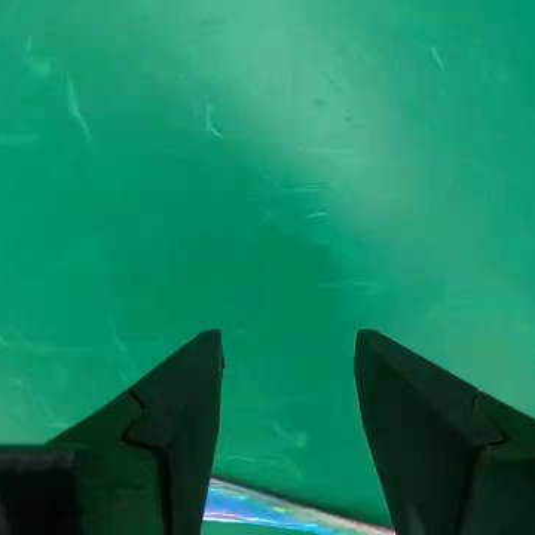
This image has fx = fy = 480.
Which way is the blue fork at column 257, row 511 from the hand, and how far along each of the hand's axes? Report lengths in centimetres. Leave out the unit. Use signs: + is right and down and forward.
Answer:
-0.4, 8.3, 3.2
